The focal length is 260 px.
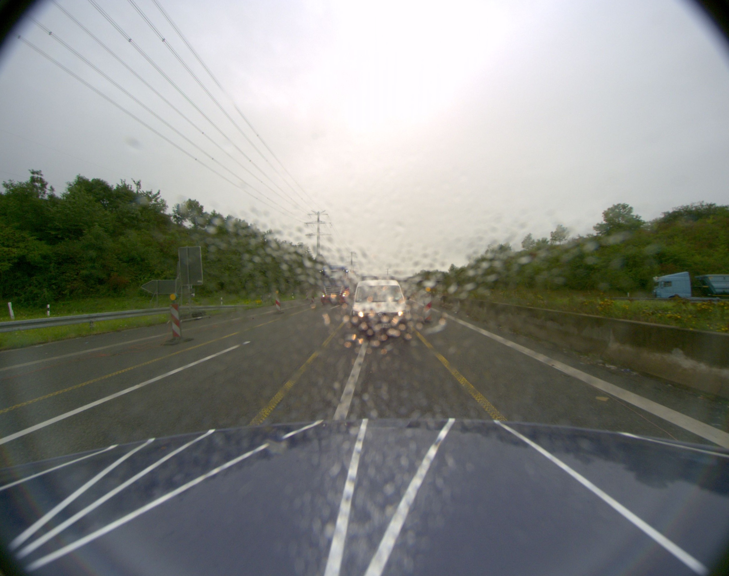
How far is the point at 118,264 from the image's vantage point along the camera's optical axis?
2661 centimetres

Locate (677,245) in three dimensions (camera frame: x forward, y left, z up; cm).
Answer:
(3922, -4779, 699)

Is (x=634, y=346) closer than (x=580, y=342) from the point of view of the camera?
Yes

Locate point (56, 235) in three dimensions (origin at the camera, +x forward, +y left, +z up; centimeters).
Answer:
(2570, 3109, 555)

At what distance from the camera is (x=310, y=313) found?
1738cm

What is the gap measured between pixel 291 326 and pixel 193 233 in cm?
4066

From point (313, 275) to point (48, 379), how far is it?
6357 centimetres

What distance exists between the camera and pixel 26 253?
21.4m

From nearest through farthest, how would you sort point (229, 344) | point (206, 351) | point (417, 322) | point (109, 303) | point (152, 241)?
point (206, 351), point (229, 344), point (417, 322), point (109, 303), point (152, 241)

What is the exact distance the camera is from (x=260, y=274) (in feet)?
135

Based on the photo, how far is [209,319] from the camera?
1463 centimetres

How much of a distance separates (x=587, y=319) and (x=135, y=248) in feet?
122

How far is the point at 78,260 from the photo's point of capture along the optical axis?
80.8ft

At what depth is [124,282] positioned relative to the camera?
25.3 metres

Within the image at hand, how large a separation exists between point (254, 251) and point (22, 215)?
28.9 m

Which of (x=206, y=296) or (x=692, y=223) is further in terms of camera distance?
(x=692, y=223)

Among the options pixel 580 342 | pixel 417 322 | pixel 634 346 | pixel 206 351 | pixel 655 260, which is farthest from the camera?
pixel 655 260

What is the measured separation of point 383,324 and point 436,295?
15370mm

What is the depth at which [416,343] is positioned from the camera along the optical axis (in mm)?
7364

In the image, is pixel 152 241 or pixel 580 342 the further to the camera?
pixel 152 241

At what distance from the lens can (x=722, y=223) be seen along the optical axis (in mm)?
44575

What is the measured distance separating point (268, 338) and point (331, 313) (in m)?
8.15

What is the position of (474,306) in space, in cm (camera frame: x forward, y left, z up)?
(1222, -517, -73)
